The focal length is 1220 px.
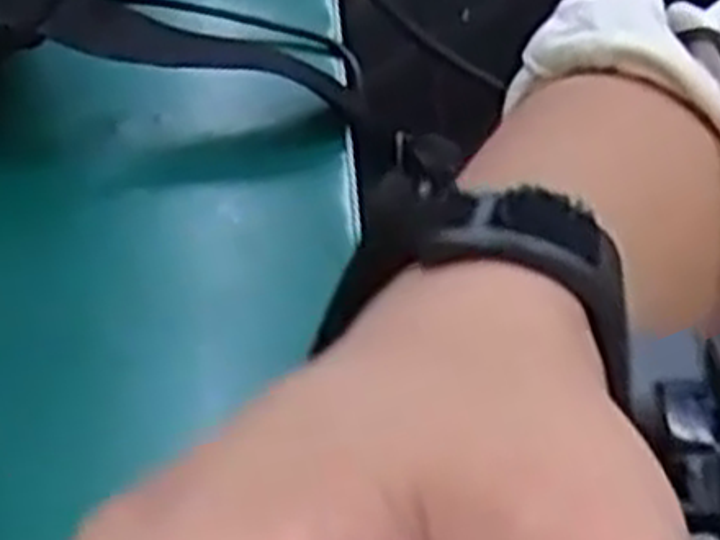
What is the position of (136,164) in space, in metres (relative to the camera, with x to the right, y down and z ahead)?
(-0.076, -0.036, 0.410)

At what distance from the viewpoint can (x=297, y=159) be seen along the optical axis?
40.8 centimetres

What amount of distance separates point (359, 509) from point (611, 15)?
0.763 feet

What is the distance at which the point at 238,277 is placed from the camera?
36.9 cm

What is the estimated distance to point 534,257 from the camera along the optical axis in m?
0.194

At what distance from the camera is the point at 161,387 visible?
33.4 cm

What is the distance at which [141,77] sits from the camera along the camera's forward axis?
0.396 metres

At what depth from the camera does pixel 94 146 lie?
407 millimetres

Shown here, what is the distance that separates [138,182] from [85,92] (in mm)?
37

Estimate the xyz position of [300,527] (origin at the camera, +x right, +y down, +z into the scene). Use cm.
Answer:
(-0.6, 2.7, 12.9)

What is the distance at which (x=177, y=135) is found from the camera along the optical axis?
1.394ft

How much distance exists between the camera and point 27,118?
1.334 feet

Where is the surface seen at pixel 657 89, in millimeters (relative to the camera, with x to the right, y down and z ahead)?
(72, -44, 316)

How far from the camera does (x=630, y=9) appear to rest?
33.7 centimetres

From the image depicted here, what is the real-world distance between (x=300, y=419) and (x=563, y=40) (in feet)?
0.682
